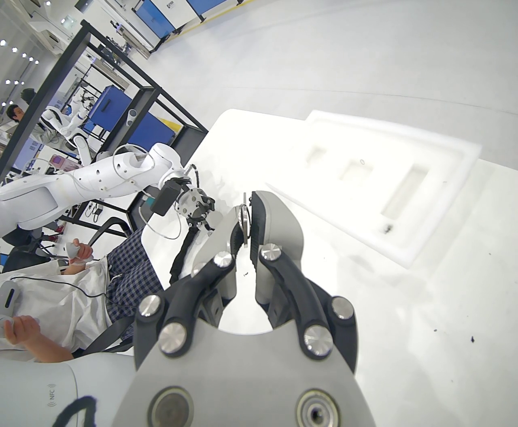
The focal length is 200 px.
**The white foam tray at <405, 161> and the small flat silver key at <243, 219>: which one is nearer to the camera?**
small flat silver key

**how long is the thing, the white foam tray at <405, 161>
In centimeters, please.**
30.3

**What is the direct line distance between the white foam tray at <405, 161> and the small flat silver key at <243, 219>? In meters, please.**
0.332

